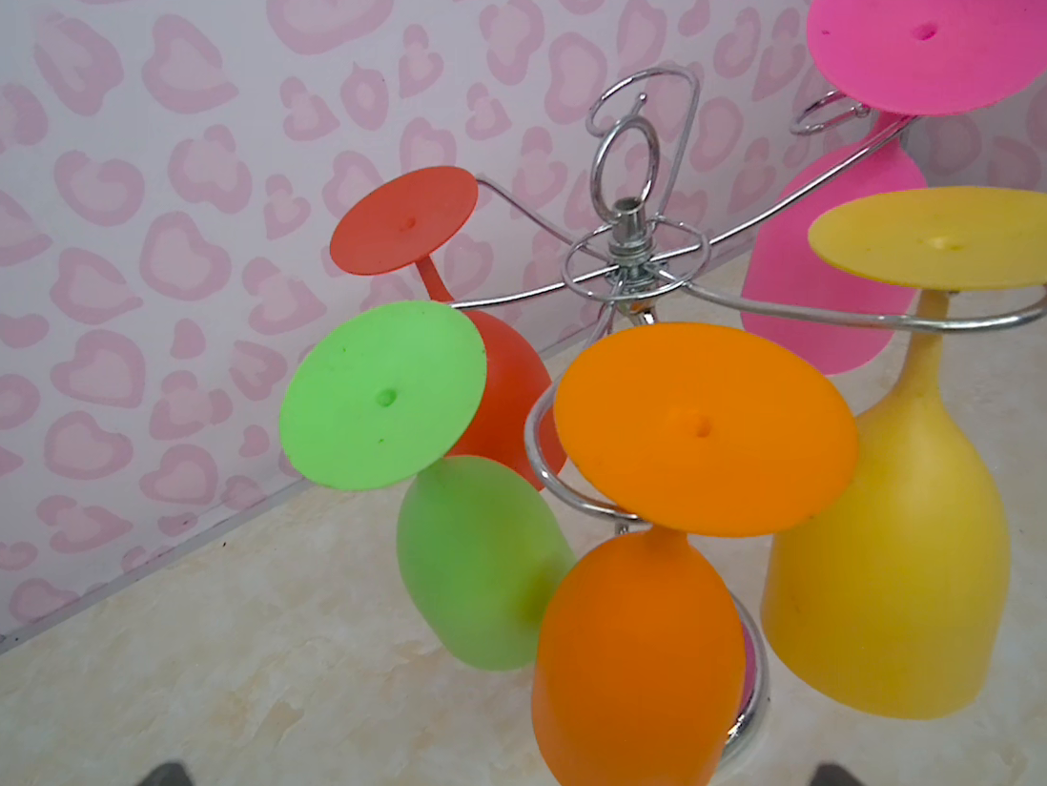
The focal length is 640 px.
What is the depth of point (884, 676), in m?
0.243
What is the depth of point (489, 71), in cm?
57.4
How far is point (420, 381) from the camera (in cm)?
21.9
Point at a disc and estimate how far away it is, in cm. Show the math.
Location: (385, 390)
Endpoints: (287, 454), (480, 337)
Apparent span = sqrt((480 - 287)**2 + (454 - 337)**2) = 226 px
Actual span ~ 7.4 cm
Distance = focal length * actual span / apparent span = 640 * 7.4 / 226 = 21.0 cm
